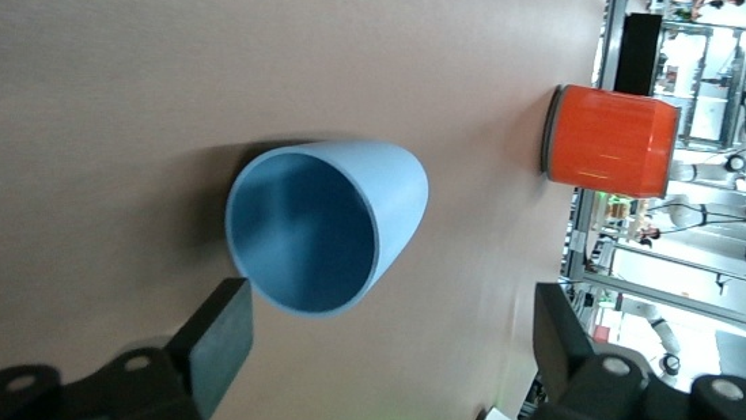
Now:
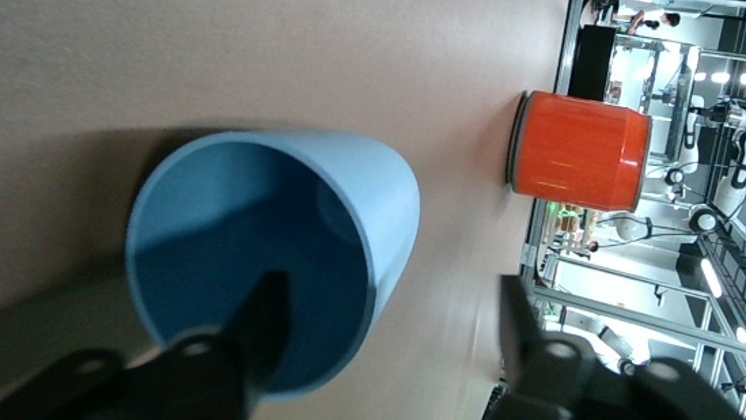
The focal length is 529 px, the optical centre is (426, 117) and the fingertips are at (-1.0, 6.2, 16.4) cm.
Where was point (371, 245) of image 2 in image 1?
[379, 228]
